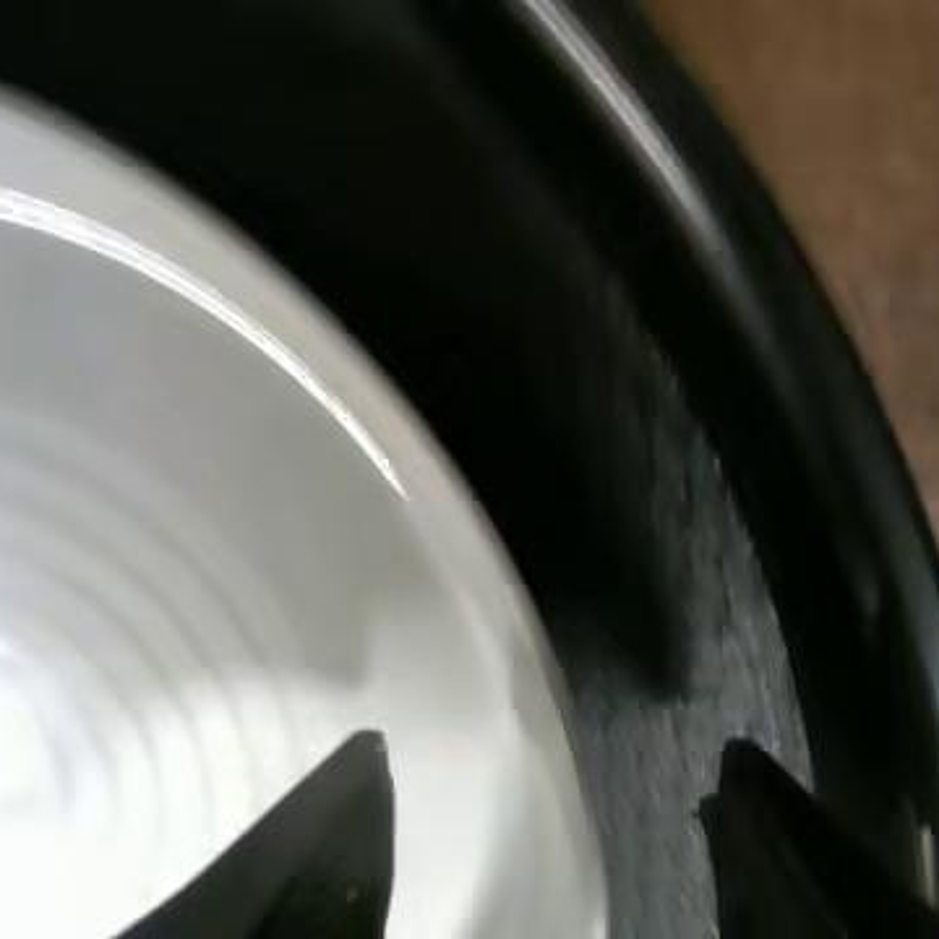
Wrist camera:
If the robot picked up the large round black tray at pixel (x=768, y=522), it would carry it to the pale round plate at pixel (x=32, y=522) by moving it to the left in the frame.
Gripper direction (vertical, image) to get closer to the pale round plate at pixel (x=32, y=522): up.
